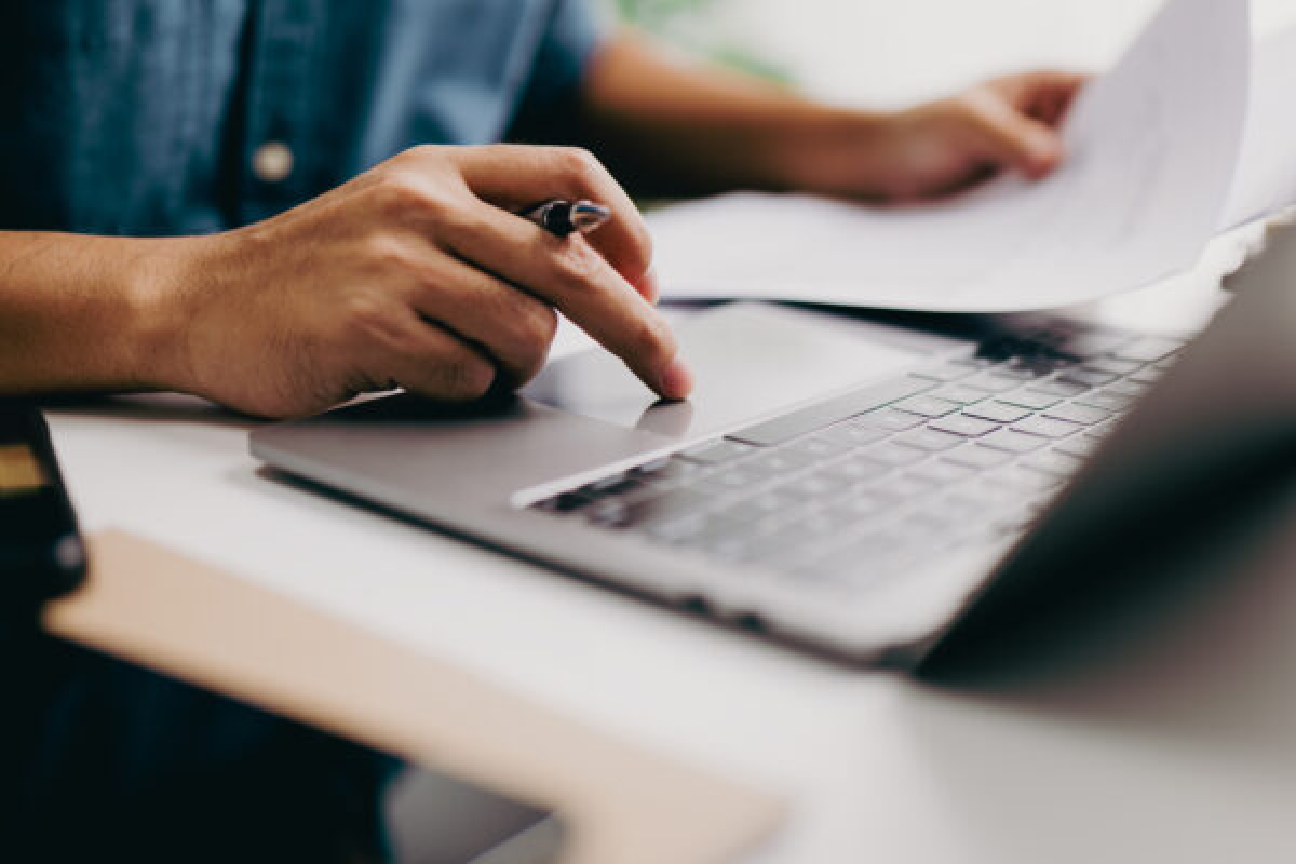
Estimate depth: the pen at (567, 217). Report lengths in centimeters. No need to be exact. 53
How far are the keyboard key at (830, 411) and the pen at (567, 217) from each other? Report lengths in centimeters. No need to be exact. 10
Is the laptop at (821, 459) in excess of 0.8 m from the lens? Nope
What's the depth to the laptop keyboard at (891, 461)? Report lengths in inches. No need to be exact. 20
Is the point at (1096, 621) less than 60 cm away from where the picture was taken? Yep
